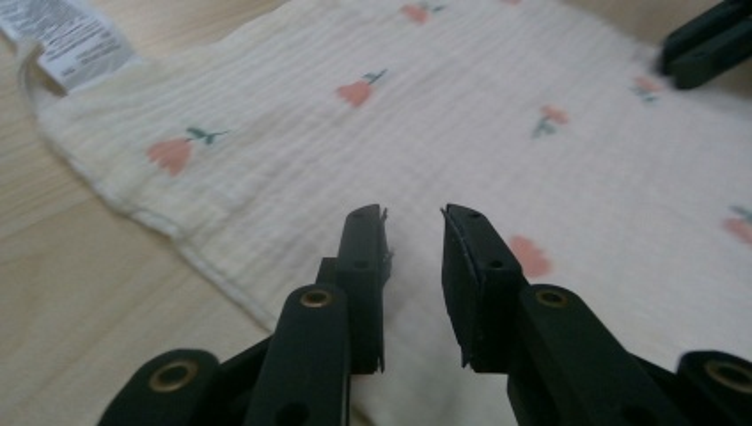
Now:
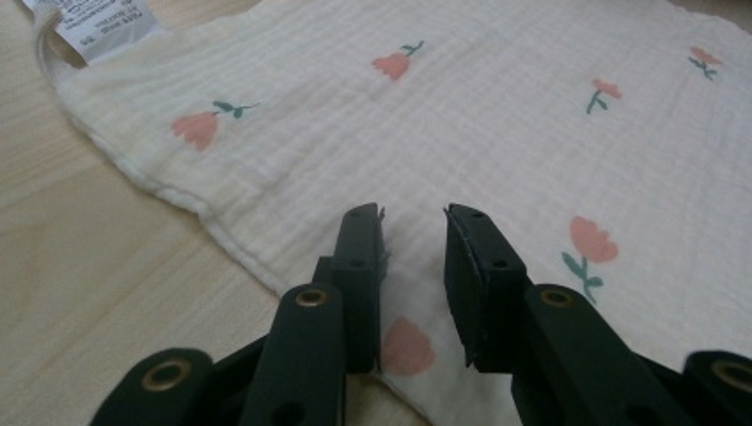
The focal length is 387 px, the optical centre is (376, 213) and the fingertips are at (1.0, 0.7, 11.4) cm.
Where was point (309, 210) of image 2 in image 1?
[273, 230]
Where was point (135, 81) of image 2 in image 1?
[112, 109]
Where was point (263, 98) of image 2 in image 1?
[234, 125]
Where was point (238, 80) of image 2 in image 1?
[211, 108]
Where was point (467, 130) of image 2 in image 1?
[422, 154]
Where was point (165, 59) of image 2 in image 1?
[142, 87]
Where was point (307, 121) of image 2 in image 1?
[274, 147]
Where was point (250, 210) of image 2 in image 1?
[218, 231]
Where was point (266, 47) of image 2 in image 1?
[238, 75]
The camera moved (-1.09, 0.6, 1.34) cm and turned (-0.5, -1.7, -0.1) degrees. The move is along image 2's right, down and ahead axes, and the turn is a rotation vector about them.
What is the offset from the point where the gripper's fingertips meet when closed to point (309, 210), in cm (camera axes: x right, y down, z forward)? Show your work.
Same point in image 1: (273, 230)
Lens distortion: small
Without the rotation = (273, 230) rotated by (0.5, 1.7, 0.1) degrees = (285, 226)
Shift in x = 285 - 309 = -24 px
Pixels from centre = 285 - 376 = -91 px
Depth = (focal length * move right - pixels from centre * move ahead) / shift = (387 * (-1.09) - (-91) * 1.34) / (-24) = (-421.83 - (-121.94)) / (-24) = -299.89 / (-24) = 12.5 cm
Right of the camera = (x - centre x) * depth / focal length = (309 - 376) * 12.5 / 387 = -2.2 cm
Down from the camera = (y - centre y) * depth / focal length = (210 - 213) * 12.5 / 387 = -0.1 cm
From the fingertips = (right, down, depth) - fingertips = (-2.2, -0.1, 12.5) - (1.0, 0.7, 11.4) = (-3.2, -0.8, 1.1) cm
Between the fingers? maybe
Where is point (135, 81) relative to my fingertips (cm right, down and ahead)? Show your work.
Same point in image 1: (112, 109)
Lens distortion: small
Without the rotation = (112, 109) rotated by (0.5, 1.7, 0.1) degrees = (128, 107)
Shift in y = 107 - 81 = 26 px
Pixels from centre = 107 - 213 = -106 px
Depth = (focal length * move down - pixels from centre * move ahead) / shift = (387 * 0.6 - (-106) * 1.34) / 26 = (232.2 - (-142.04)) / 26 = 374.24 / 26 = 14.4 cm
Right of the camera ≈ -9.1 cm
Down from the camera ≈ -5.0 cm
From the fingertips = (right, down, depth) - fingertips = (-9.1, -5.0, 14.4) - (1.0, 0.7, 11.4) = (-10.1, -5.7, 3.0) cm
Between the fingers? no
